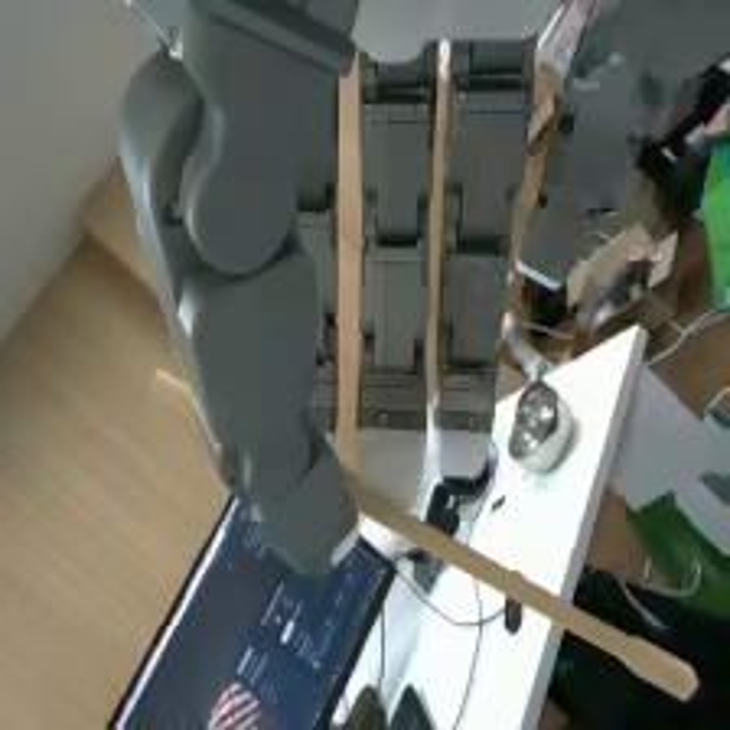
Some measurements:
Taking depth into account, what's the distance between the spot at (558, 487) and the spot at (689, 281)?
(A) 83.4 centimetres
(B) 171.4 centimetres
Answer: B
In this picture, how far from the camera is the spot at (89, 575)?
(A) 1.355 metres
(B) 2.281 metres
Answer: B
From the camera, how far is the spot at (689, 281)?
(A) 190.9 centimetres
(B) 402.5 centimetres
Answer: A
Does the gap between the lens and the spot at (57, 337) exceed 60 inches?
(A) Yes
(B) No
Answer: A
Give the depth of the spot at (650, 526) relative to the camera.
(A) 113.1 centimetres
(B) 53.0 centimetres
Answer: A
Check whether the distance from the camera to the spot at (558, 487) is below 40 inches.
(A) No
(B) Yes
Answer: B
